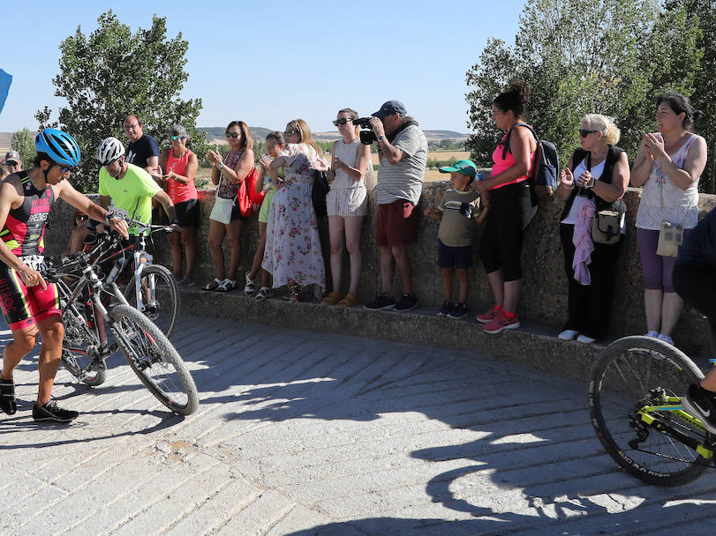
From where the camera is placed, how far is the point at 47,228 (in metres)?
12.6

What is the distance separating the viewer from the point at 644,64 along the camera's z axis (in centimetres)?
5939

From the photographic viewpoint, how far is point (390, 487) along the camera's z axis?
440cm

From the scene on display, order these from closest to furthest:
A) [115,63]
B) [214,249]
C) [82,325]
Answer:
[82,325]
[214,249]
[115,63]

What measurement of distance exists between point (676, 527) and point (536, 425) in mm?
1485

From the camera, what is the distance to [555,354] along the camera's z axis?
6.25 m

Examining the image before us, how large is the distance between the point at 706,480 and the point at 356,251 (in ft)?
14.5

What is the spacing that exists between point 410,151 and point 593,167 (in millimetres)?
1892

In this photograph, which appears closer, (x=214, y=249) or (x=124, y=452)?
(x=124, y=452)

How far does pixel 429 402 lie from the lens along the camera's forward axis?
19.0 feet

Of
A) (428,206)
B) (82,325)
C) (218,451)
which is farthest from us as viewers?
(428,206)

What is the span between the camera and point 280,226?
8411mm

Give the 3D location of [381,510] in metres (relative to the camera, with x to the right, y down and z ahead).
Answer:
(0.13, 1.28, 4.11)

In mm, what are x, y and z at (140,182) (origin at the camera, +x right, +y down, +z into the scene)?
(-2169, -851, 8050)

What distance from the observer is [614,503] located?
162 inches

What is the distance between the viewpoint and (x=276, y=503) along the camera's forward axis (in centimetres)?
423

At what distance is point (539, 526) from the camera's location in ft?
12.7

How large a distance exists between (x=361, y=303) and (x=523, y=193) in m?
2.36

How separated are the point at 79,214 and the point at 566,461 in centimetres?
846

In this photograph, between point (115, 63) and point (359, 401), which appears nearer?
point (359, 401)

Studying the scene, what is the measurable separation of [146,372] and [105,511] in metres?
1.64

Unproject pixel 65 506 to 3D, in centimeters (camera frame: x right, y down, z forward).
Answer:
(-158, 130, 433)
